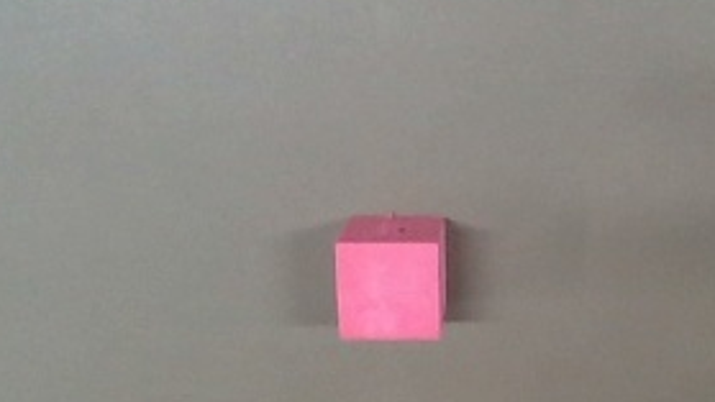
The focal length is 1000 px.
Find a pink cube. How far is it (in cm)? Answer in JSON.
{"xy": [390, 257], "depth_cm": 57.2}
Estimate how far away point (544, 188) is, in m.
0.62
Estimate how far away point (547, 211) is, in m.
0.63
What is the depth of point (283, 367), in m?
0.65
